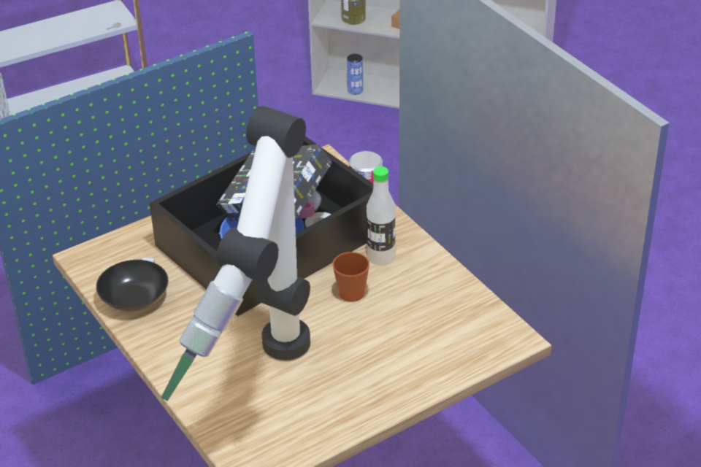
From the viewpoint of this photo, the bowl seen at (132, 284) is 3.01 m away.
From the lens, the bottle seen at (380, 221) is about 2.97 m away.
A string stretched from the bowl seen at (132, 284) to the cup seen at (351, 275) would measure 0.47 m.
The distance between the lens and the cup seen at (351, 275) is 2.91 m.
